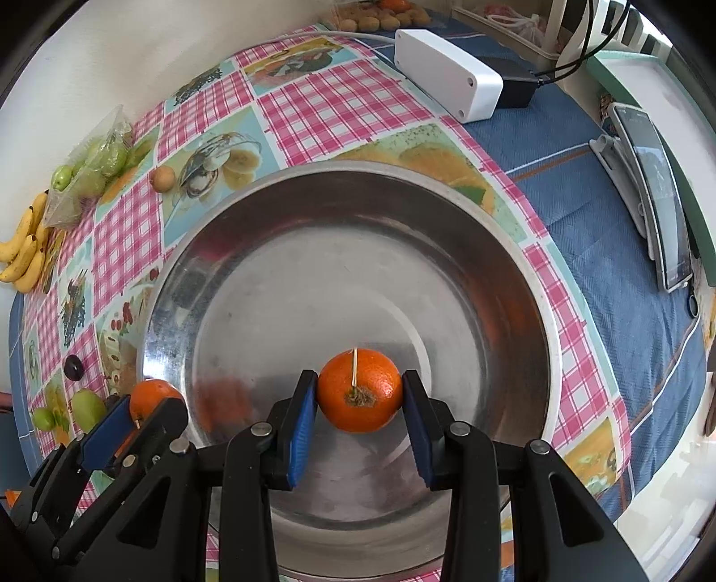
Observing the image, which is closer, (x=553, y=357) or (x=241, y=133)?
(x=553, y=357)

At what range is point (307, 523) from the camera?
0.127 metres

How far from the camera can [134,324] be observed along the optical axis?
172mm

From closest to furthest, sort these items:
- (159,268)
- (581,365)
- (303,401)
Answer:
(303,401)
(581,365)
(159,268)

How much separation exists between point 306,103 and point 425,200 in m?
0.162

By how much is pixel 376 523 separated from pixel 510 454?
0.103 metres

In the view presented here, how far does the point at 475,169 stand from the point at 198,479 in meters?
0.219

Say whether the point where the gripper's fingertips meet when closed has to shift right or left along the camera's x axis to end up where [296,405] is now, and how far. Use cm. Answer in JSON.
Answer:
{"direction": "left", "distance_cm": 2.2}

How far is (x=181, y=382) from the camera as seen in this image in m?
0.148

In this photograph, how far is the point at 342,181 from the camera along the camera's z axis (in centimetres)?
13.8

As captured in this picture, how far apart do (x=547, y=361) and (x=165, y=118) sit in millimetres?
460

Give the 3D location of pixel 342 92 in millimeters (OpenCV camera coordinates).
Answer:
(-13, -192, 189)

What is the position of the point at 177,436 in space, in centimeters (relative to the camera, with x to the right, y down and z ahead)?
(-8.7, 6.3, 10.2)

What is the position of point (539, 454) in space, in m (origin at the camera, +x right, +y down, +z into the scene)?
(0.055, 0.044, 0.061)

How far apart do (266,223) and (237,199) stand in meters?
0.024

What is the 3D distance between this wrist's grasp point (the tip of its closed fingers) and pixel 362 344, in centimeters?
2.5

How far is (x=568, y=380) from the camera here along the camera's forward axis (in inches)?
4.95

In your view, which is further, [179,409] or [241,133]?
[241,133]

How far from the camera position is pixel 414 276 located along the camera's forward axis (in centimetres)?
14.8

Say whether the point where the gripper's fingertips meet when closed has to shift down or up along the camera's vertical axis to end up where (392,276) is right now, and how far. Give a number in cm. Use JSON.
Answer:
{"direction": "up", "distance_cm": 5.4}

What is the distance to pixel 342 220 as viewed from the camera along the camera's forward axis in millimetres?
154

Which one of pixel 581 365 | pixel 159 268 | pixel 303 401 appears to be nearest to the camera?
pixel 303 401

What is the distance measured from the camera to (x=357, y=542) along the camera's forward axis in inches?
4.51

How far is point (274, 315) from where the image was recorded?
15.7cm

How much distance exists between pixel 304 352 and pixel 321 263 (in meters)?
0.052

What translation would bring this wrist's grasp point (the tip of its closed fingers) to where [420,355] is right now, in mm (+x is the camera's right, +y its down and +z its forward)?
(33, -11, 13)
